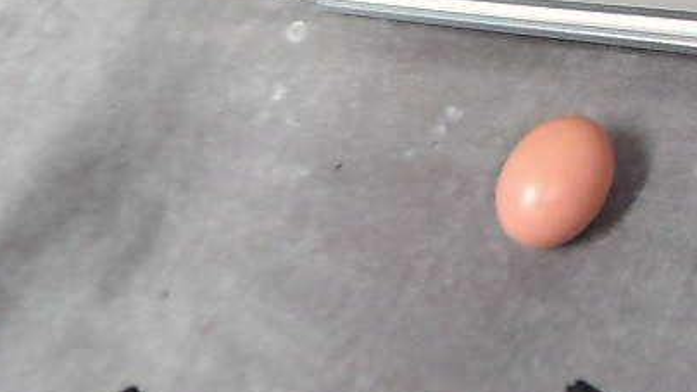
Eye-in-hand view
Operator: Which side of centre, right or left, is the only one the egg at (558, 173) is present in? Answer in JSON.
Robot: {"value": "right"}
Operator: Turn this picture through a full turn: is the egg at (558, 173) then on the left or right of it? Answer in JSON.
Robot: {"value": "right"}
